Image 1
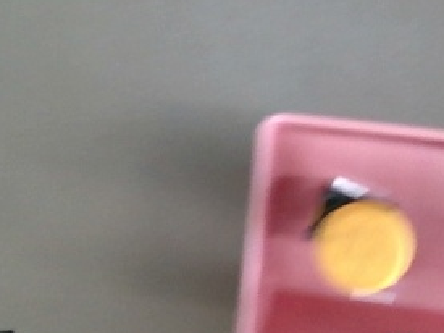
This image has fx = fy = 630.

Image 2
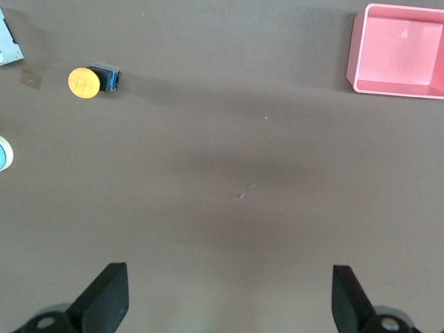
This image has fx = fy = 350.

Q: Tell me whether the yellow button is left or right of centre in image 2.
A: left
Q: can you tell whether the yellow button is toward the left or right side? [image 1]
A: right
